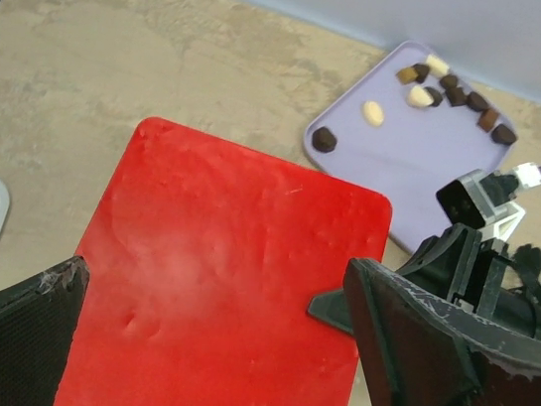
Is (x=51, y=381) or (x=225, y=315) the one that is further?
(x=225, y=315)

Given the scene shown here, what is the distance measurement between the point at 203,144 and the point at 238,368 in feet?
0.500

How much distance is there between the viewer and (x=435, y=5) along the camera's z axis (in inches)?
23.46

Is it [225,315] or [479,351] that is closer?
[479,351]

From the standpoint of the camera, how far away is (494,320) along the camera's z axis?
27.3cm

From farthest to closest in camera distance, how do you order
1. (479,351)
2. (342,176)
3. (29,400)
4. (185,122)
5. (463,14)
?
(463,14) → (342,176) → (185,122) → (29,400) → (479,351)

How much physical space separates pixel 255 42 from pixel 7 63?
0.305 m

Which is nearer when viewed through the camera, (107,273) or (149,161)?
(107,273)

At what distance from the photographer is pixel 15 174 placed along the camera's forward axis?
1.331 ft

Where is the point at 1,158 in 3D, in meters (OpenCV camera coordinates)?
(-0.268, -0.044, 0.407)

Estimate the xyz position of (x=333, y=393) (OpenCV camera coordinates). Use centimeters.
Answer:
(3.8, 11.6, 26.5)

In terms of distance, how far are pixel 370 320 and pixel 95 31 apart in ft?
1.664

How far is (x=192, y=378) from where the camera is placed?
25.1cm

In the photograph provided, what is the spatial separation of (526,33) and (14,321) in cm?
72.2

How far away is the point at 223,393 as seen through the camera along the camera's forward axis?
252mm

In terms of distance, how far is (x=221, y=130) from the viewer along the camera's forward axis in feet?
1.644

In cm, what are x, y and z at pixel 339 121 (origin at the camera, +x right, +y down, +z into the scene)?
(9.0, -10.6, 56.0)

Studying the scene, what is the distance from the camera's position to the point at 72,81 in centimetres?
46.6

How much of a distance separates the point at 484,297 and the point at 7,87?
483mm

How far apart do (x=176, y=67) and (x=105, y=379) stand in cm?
38.6

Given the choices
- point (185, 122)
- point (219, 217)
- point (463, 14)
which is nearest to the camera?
point (219, 217)

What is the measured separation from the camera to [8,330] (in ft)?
0.313

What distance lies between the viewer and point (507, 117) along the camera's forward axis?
0.672m
